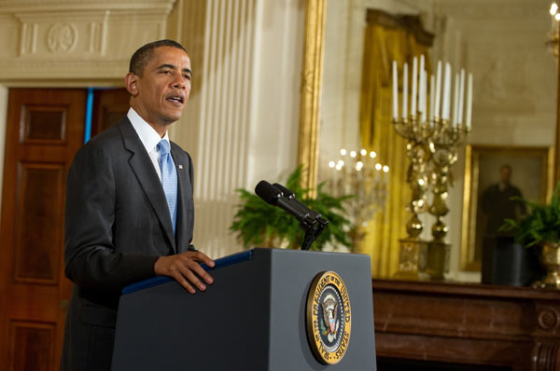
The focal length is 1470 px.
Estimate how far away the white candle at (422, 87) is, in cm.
949.2
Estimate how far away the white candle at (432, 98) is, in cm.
946.1
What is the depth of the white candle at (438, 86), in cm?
943.7
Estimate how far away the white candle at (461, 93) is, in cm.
943.7
